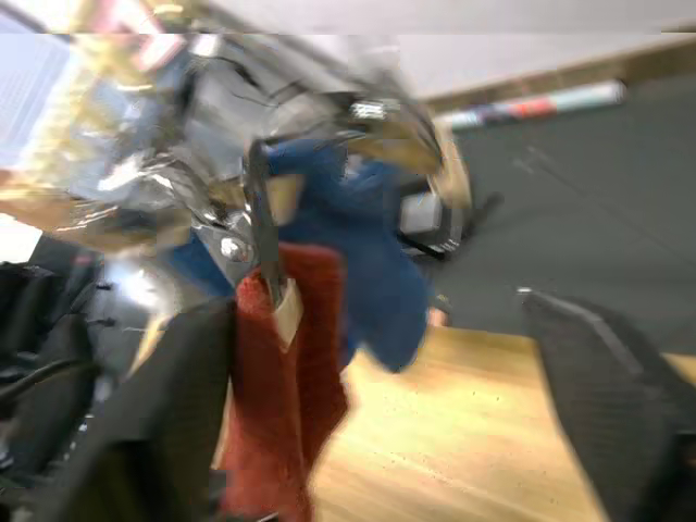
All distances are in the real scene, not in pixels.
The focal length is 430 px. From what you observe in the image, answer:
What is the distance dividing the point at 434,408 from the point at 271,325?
23.0 cm

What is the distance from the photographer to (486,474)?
252mm

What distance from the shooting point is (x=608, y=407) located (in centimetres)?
7.2

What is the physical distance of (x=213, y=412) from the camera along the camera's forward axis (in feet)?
0.262

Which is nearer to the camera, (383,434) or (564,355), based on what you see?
(564,355)

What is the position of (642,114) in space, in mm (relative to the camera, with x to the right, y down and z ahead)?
(651, -317, 918)

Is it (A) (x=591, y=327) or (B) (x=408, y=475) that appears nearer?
(A) (x=591, y=327)

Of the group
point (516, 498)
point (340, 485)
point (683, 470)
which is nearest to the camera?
point (683, 470)

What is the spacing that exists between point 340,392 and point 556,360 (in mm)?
55

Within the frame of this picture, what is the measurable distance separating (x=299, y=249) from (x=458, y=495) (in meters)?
0.230

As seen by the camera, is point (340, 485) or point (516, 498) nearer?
point (516, 498)

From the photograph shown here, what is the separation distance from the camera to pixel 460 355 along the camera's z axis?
0.288m

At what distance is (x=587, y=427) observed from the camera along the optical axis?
0.256ft

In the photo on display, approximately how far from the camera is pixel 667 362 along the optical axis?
0.221 feet

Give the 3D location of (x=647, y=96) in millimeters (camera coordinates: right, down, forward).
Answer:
(667, -360, 923)

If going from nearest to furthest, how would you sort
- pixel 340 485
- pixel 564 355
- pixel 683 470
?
pixel 683 470
pixel 564 355
pixel 340 485

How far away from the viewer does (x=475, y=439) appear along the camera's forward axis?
0.263 metres

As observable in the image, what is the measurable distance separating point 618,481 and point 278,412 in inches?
2.56

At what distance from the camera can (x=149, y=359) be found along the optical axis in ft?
0.234

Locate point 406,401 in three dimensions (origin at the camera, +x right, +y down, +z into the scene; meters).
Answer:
(0.043, 0.104, 0.305)

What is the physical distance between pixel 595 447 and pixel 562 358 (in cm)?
1.8

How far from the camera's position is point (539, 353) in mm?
98
